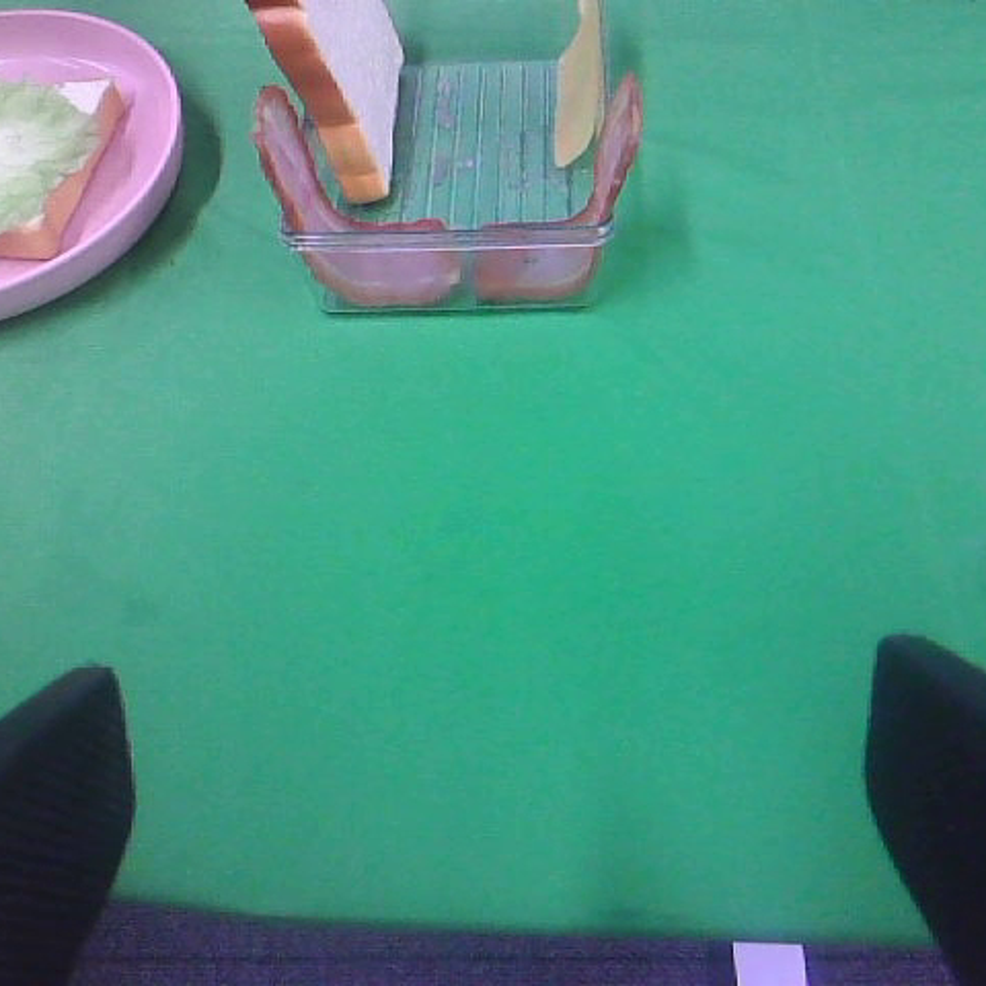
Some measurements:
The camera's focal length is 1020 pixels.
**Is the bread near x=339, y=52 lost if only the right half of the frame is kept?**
Yes.

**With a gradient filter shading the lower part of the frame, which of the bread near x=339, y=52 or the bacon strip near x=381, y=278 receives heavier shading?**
The bacon strip.

